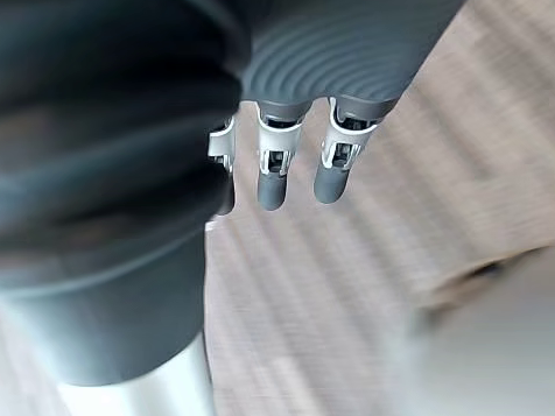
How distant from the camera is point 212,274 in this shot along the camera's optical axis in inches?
27.74

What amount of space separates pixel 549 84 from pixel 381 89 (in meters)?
0.531

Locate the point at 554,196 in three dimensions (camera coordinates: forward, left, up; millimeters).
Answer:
(491, -353, 13)

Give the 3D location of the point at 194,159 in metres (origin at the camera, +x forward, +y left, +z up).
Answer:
(0.064, 0.015, 0.009)

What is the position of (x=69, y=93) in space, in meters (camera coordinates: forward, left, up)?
(0.045, 0.027, 0.015)

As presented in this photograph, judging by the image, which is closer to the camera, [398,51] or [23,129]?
[23,129]

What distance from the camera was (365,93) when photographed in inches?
4.11

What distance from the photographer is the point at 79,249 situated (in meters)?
0.051

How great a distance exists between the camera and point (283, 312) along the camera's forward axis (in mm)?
630

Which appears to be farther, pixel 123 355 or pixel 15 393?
pixel 15 393

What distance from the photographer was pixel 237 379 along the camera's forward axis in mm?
661

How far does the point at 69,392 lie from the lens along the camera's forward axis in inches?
2.44

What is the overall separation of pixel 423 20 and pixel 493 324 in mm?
147

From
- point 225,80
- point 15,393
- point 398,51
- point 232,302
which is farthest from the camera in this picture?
point 15,393

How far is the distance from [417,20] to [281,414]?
674 mm

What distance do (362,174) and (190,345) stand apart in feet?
1.805

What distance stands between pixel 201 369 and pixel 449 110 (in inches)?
22.51

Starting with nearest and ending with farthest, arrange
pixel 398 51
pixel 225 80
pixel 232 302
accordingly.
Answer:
pixel 225 80 → pixel 398 51 → pixel 232 302

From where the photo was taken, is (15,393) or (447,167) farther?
(15,393)

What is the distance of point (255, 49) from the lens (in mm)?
76

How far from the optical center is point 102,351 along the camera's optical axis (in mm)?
58

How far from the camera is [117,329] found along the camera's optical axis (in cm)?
5.8

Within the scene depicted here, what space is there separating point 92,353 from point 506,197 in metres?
0.568
